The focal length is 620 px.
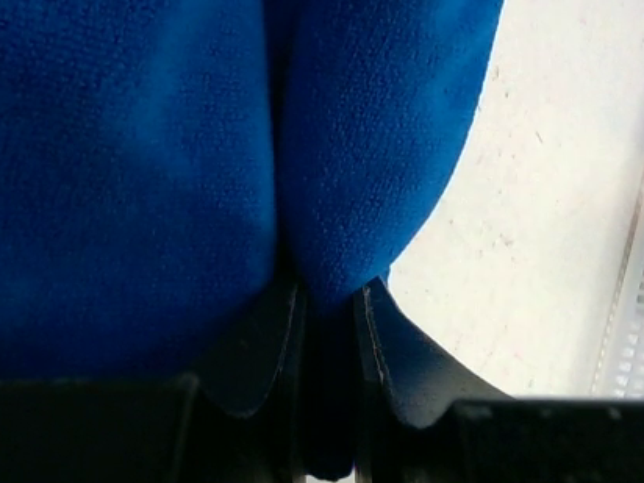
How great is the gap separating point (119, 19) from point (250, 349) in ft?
0.177

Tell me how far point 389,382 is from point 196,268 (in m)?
0.050

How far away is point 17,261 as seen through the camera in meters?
0.095

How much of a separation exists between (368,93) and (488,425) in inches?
3.57

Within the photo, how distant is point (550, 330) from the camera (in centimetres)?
36.6

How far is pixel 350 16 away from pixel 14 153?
0.202 ft

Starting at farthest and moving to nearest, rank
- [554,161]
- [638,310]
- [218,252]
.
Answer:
[638,310] → [554,161] → [218,252]

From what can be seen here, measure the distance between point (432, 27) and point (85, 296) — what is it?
0.261 ft

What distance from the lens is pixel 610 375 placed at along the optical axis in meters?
0.450

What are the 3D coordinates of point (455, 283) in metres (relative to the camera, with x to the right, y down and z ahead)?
(0.056, 0.017, 0.257)

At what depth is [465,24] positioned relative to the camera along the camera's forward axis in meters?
0.125

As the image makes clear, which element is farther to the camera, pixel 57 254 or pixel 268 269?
pixel 268 269

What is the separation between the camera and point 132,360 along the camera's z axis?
0.113 meters

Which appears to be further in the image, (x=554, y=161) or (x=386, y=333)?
(x=554, y=161)

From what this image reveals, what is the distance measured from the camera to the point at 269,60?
12.4 centimetres

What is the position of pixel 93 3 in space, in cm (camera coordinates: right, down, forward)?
(-3.4, -3.5, 8.9)

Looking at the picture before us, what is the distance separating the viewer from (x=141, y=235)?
0.352 feet

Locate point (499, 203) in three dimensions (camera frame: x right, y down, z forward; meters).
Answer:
(0.081, -0.017, 0.280)

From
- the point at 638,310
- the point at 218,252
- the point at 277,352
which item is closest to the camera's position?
the point at 277,352

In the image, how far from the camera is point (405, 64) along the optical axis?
4.56 inches

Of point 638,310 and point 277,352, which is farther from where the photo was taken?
point 638,310

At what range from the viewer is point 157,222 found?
0.109 metres
